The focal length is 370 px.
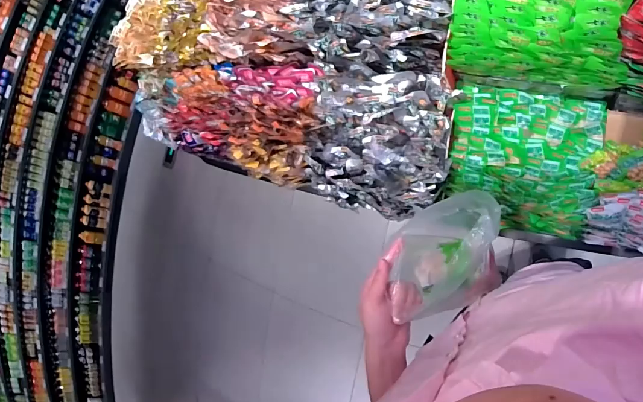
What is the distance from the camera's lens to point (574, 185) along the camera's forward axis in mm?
561

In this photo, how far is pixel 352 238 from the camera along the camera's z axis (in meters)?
1.921

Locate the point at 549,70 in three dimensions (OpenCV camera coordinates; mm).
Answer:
(352, -202, 475)

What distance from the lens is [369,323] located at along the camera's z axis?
477mm

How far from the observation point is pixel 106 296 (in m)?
4.830

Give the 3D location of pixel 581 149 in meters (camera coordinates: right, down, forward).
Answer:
(0.475, -0.086, 0.558)

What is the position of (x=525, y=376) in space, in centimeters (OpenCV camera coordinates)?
(10.7, 10.5, 17.2)

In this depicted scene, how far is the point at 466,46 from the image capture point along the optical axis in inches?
20.59

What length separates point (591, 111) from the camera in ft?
1.700

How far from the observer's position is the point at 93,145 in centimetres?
434.9

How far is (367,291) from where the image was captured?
49.3 centimetres

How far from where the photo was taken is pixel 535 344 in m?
0.213
